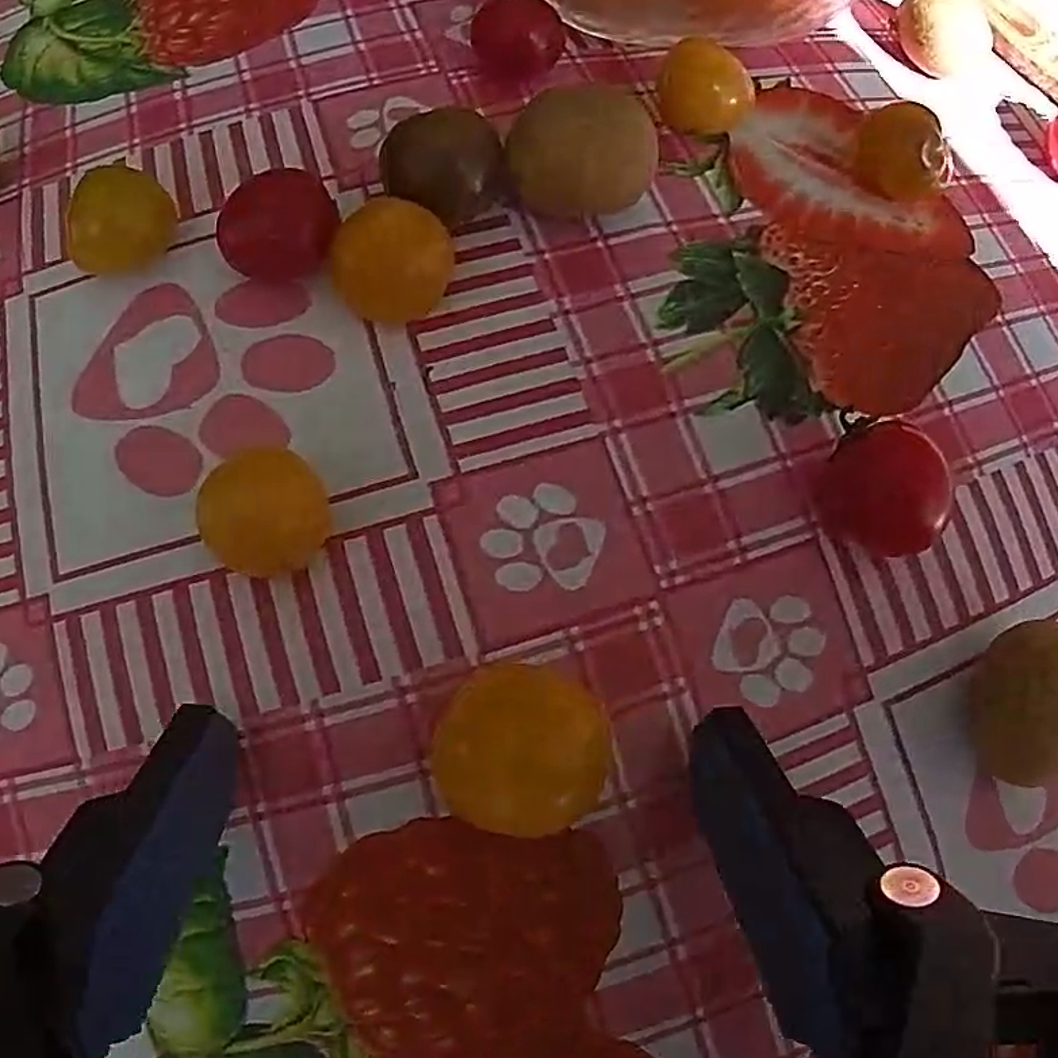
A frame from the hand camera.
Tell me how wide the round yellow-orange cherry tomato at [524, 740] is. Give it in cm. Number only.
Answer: 2.3
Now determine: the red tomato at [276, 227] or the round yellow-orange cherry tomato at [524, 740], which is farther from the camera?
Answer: red tomato
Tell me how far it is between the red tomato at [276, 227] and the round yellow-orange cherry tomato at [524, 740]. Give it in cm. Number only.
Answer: 9.2
